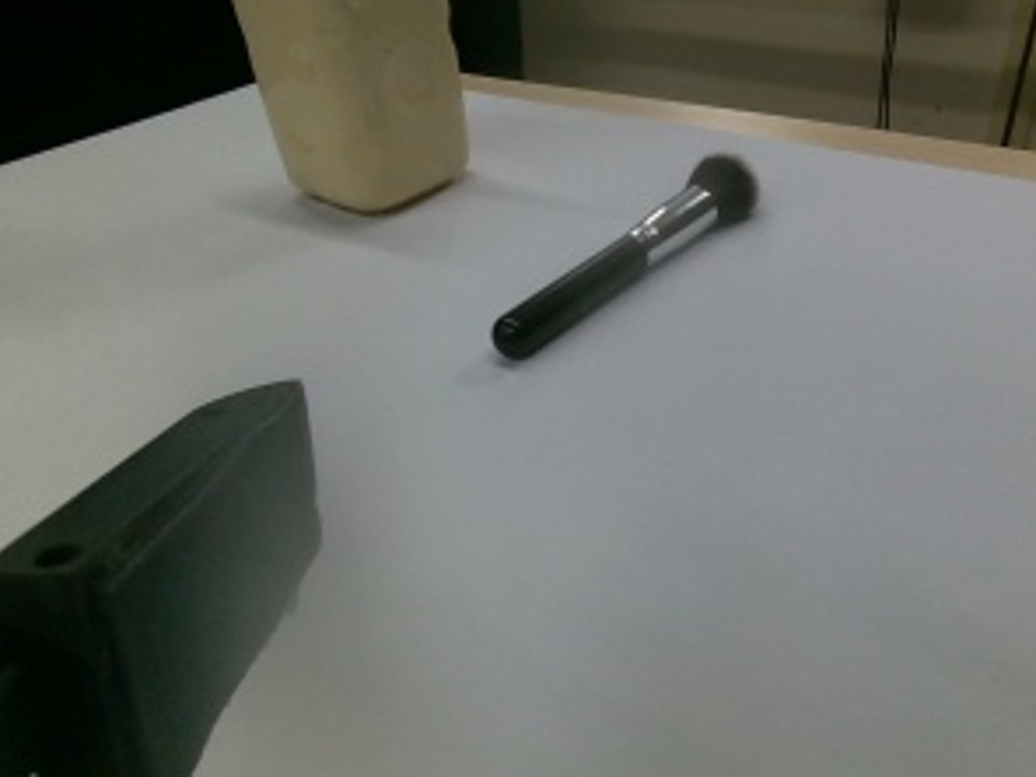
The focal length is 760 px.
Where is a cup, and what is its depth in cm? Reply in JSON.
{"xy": [351, 50], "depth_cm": 34.1}
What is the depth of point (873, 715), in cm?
16.5
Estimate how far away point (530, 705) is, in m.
0.172
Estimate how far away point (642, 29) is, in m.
1.599
